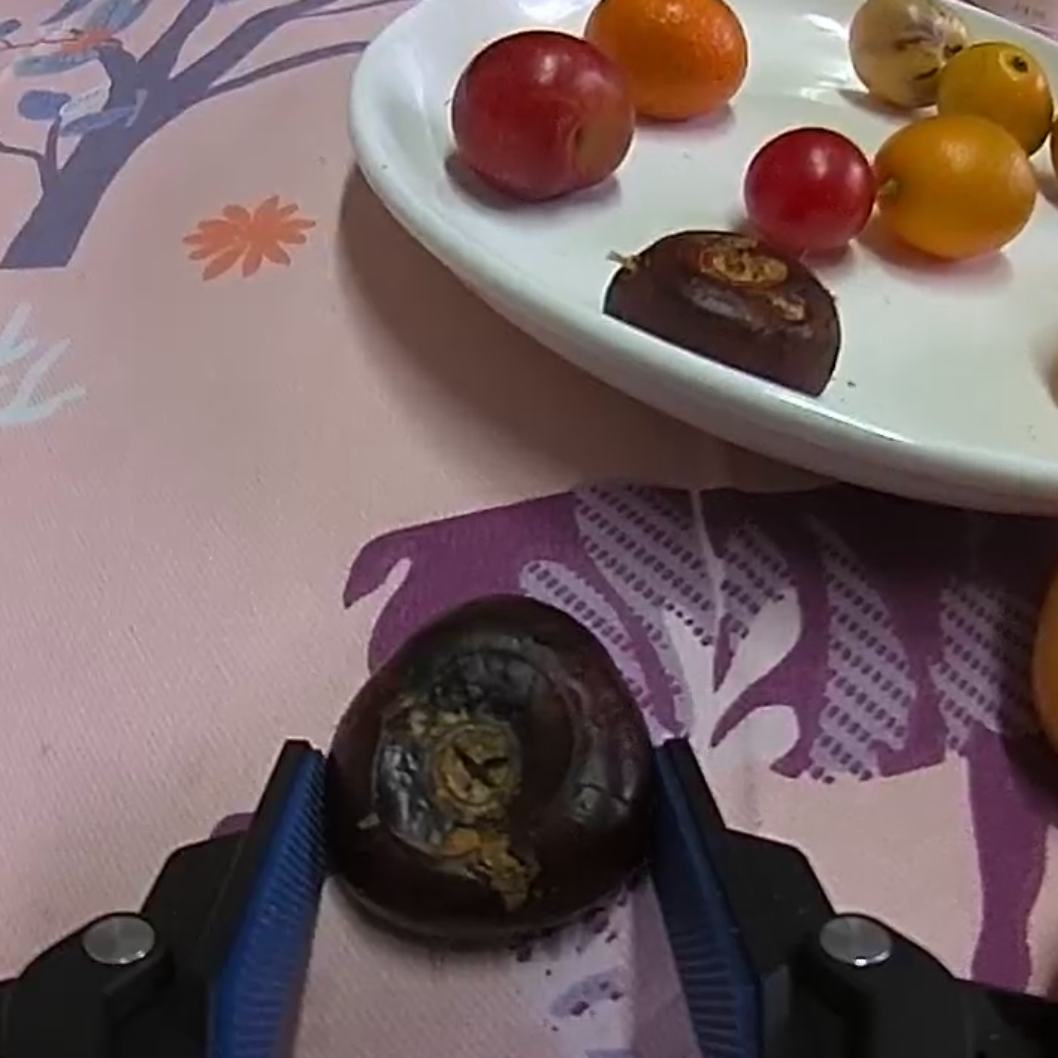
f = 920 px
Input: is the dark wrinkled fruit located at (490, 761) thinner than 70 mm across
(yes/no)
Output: Yes
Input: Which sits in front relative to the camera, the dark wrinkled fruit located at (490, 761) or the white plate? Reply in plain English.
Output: Depth-wise, of the dark wrinkled fruit located at (490, 761) and the white plate, the nearer is the dark wrinkled fruit.
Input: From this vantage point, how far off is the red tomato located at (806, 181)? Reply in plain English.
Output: The red tomato located at (806, 181) lies at roughly 175 mm from the camera.
